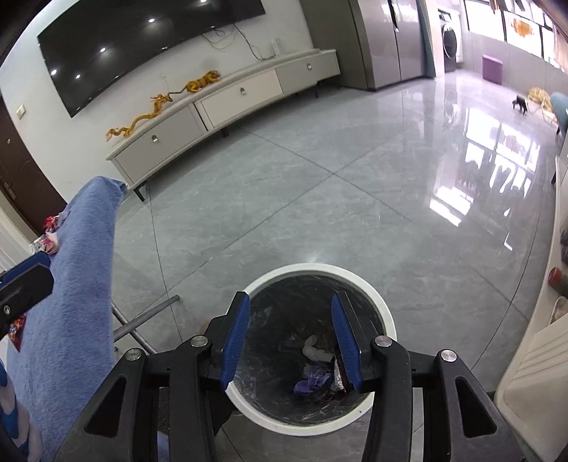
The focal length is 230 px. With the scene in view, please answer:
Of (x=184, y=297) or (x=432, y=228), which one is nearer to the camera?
(x=432, y=228)

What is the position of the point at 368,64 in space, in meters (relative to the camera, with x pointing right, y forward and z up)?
(0.610, 1.266, 1.244)

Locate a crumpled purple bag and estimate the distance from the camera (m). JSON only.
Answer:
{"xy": [313, 381], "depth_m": 0.362}

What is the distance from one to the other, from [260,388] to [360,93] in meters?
1.89

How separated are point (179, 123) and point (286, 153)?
0.72m

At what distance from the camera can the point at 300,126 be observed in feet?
4.16

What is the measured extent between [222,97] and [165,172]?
66.2cm

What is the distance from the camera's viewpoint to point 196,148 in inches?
60.90

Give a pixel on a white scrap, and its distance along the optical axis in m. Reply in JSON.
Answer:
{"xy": [310, 351], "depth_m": 0.422}

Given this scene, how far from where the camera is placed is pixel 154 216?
1111 millimetres

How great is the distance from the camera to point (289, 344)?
0.44 metres

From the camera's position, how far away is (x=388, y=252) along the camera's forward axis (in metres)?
0.59

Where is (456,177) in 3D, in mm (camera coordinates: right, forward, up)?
(676, 689, 218)

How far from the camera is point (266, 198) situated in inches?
35.41

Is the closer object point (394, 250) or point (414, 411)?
point (414, 411)

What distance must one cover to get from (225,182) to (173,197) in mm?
353

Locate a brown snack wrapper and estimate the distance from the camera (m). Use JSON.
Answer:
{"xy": [337, 379], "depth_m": 0.347}

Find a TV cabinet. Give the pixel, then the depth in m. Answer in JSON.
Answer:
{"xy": [226, 99], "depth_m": 1.259}

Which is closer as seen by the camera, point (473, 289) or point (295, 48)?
point (473, 289)

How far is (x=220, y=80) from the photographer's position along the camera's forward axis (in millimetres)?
1251

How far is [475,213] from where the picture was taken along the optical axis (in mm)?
566

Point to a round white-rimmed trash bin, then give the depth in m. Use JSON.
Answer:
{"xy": [381, 320], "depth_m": 0.254}
